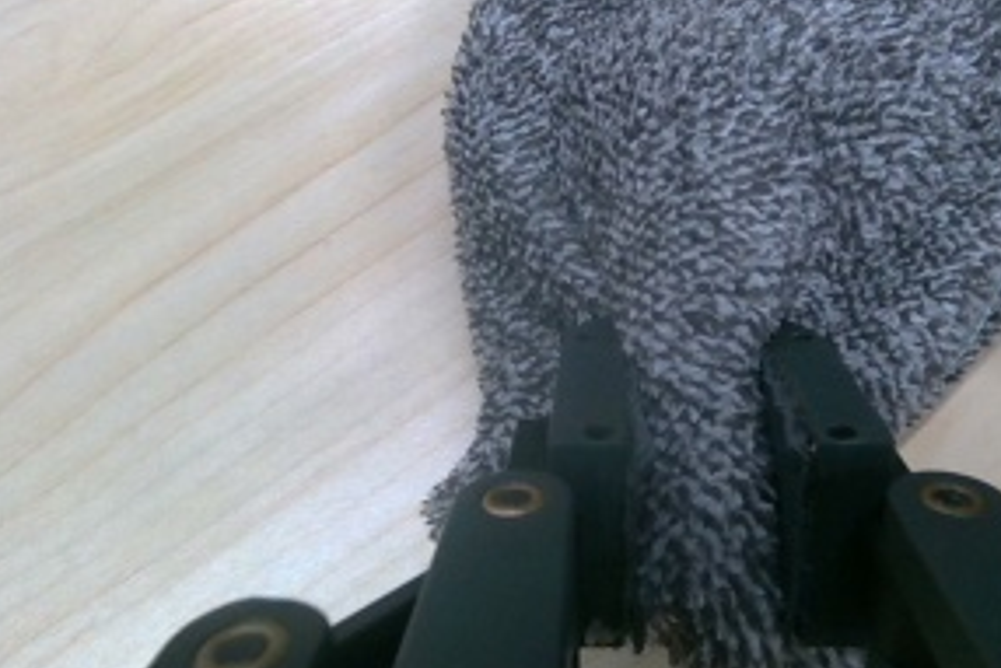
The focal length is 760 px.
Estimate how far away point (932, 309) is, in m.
0.101
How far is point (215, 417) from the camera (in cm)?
12.9
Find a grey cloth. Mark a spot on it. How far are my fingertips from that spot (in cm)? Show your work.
Where the fingertips would meet: at (677, 383), depth ≈ 11.4 cm
Grey cloth: at (796, 110), depth ≈ 11.6 cm
Forward = object depth − fingertip depth = 11.6 − 11.4 = 0.2 cm
Right of the fingertips ≈ 1.9 cm
Down from the fingertips ≈ -4.2 cm
Straight-line distance = √(forward² + right² + down²) = √(0.2² + 1.9² + (-4.2)²) = 4.6 cm
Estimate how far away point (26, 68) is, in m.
0.147
